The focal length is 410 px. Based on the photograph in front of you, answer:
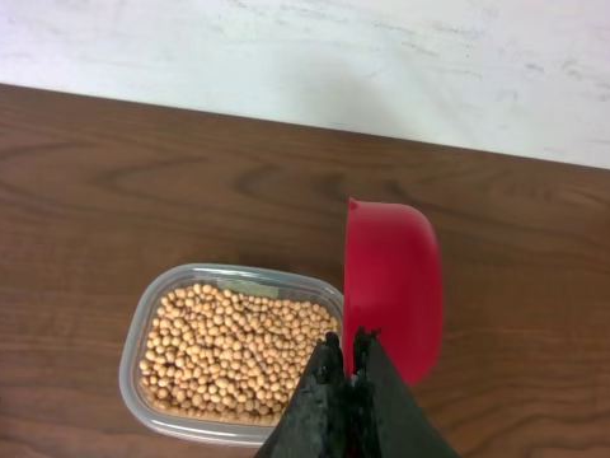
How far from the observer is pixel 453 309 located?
0.417 meters

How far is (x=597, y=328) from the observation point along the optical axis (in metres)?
0.434

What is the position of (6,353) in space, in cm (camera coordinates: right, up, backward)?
(-23.3, -9.7, -34.1)

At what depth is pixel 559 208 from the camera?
50.9cm

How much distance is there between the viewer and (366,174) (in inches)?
18.89

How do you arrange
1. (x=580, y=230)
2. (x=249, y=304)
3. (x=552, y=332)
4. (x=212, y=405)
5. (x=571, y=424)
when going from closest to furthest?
(x=212, y=405) → (x=249, y=304) → (x=571, y=424) → (x=552, y=332) → (x=580, y=230)

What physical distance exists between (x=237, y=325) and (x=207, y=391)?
5.1 centimetres

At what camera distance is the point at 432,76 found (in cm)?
43.2

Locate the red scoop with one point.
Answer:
[393,286]

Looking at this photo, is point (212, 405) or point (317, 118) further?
point (317, 118)

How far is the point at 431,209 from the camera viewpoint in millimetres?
474

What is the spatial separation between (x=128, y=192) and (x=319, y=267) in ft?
0.668

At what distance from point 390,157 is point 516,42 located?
0.179 m

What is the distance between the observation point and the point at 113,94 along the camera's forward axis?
1.540ft

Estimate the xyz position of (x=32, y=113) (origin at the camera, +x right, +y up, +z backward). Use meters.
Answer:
(-0.283, 0.120, -0.449)

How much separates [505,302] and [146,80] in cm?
45.2

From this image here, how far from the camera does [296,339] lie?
32.8 cm

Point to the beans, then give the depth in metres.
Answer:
(233, 350), 0.312 metres

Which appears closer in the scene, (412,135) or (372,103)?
(372,103)
